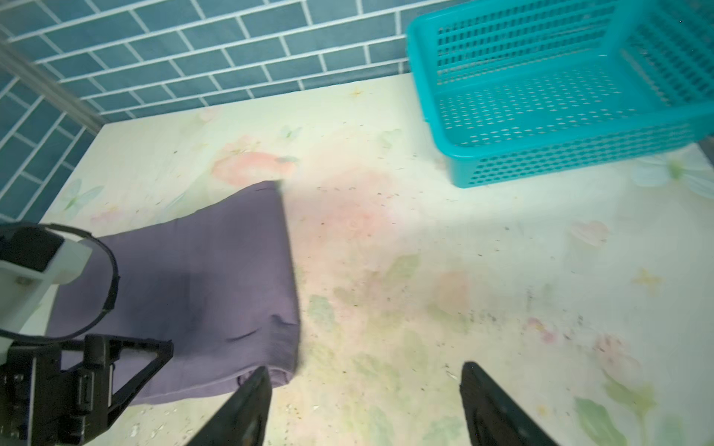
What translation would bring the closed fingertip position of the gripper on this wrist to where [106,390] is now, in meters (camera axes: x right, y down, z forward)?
(-0.178, 0.052, 0.081)

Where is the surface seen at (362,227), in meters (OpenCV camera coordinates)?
(0.000, -0.006, 0.358)

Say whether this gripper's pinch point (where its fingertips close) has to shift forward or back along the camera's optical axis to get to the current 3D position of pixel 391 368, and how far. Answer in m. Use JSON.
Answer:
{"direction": "forward", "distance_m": 0.181}

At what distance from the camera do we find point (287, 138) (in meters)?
0.470

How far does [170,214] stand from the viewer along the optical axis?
44.6cm

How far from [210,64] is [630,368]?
0.773 metres

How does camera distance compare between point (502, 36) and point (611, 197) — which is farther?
point (502, 36)

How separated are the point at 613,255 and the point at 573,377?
13.9cm

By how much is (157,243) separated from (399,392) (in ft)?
1.425

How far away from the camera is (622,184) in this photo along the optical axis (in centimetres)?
31.4

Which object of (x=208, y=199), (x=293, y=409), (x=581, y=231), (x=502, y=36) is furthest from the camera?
(x=208, y=199)

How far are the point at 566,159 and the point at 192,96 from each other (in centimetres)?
72.9

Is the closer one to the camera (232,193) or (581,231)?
(581,231)

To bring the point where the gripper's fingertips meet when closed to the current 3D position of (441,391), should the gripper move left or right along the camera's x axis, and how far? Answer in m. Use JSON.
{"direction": "right", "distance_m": 0.082}

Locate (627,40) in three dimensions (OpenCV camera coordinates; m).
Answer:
(0.389, -0.266, 0.370)

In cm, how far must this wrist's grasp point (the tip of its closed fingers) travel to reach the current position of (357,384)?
20.9

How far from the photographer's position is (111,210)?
481 mm

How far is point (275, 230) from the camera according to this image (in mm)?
381

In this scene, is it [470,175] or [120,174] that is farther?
[120,174]

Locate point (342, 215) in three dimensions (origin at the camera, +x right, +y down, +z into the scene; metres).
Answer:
(-0.029, -0.023, 0.373)

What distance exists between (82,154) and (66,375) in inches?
28.85

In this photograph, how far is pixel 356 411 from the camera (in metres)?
0.265

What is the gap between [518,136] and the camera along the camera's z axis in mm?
373

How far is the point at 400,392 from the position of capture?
264 millimetres

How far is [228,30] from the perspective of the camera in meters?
0.460

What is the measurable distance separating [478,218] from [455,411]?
0.210 meters

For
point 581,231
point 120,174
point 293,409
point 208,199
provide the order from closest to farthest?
point 293,409 < point 581,231 < point 208,199 < point 120,174
